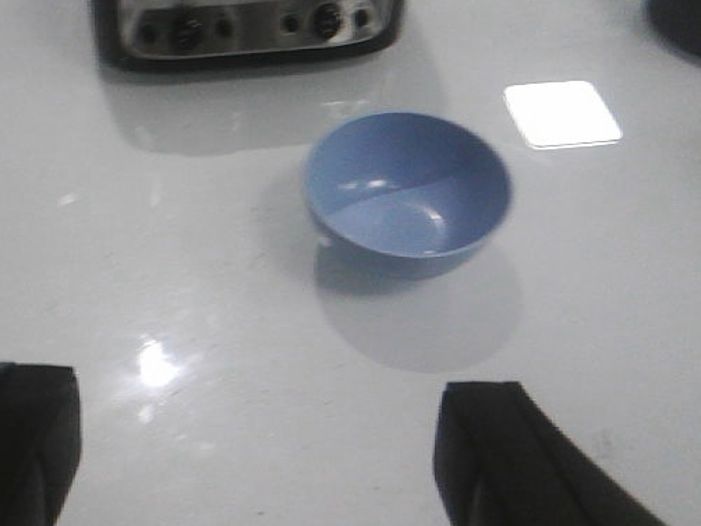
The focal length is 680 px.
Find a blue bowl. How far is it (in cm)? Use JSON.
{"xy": [406, 189], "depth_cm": 50.0}
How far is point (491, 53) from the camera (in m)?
0.628
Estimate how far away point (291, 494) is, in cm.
36.7
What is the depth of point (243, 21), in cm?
55.8
